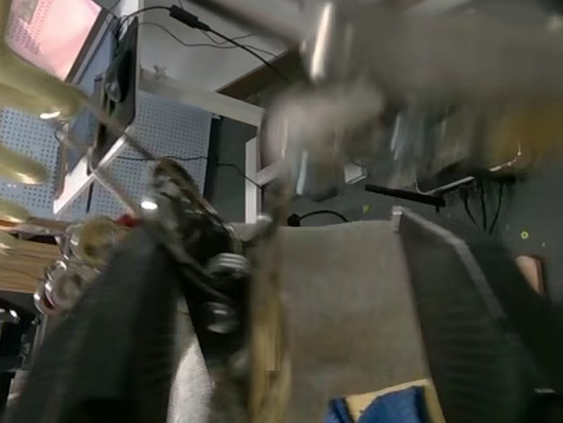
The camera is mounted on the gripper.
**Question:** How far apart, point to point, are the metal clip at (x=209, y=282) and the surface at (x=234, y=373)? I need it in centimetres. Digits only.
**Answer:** 1.7

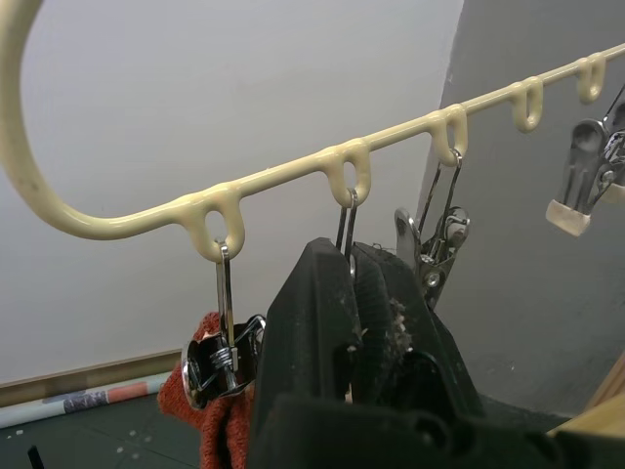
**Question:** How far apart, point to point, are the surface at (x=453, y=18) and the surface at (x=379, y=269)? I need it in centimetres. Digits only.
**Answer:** 95.1

